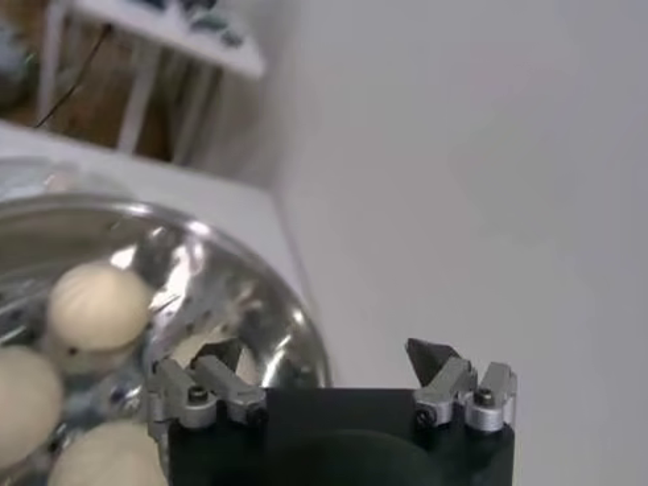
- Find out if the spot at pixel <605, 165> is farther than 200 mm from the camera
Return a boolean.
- true
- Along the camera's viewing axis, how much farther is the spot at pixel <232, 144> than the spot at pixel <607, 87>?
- 897 mm
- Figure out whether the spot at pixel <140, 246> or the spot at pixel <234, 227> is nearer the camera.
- the spot at pixel <140, 246>
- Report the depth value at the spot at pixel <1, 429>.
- 238 mm
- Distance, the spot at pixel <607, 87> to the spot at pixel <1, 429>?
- 530 mm
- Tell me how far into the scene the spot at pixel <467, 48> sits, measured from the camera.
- 549 mm
